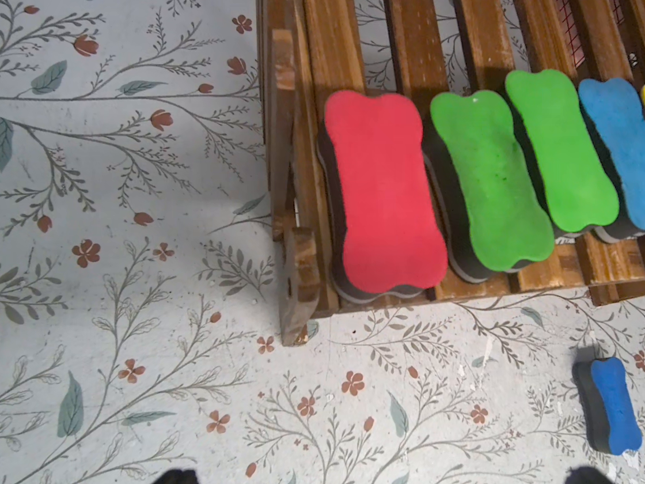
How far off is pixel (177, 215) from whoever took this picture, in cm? Approximately 29.5 centimetres
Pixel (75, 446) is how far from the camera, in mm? Approximately 245 millimetres
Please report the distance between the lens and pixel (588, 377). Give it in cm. Approximately 28.6 centimetres
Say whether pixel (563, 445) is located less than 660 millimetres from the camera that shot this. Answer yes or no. Yes
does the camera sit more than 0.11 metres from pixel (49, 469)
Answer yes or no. Yes
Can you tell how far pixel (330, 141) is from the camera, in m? Approximately 0.136 metres
